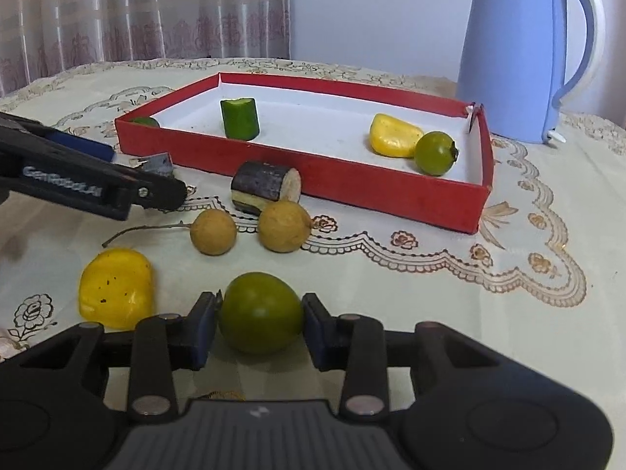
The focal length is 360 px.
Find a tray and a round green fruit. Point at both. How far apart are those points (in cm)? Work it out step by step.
Tray: pixel (313, 121), depth ≈ 36.6 cm
Round green fruit: pixel (262, 315), depth ≈ 12.2 cm
Gap across the image ≈ 14.1 cm
Depth gap = 36.6 − 12.2 = 24.4 cm
Distance = √(gap across the image² + depth gap²) = √(14.1² + 24.4²) = 28.2 cm
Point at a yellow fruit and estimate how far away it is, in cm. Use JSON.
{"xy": [392, 137], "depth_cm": 28.9}
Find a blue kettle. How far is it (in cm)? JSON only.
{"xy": [514, 53], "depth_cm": 31.1}
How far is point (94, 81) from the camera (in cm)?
61.8
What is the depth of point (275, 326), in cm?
12.2
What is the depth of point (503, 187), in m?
0.26
